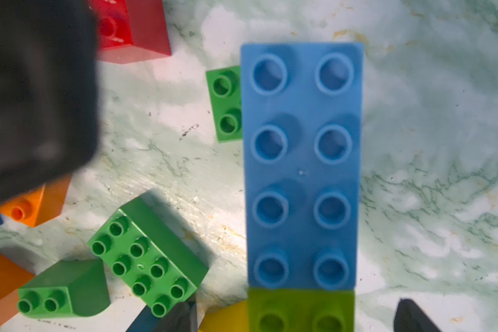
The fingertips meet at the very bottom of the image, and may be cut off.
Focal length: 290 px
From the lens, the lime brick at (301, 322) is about 8.4 centimetres away.
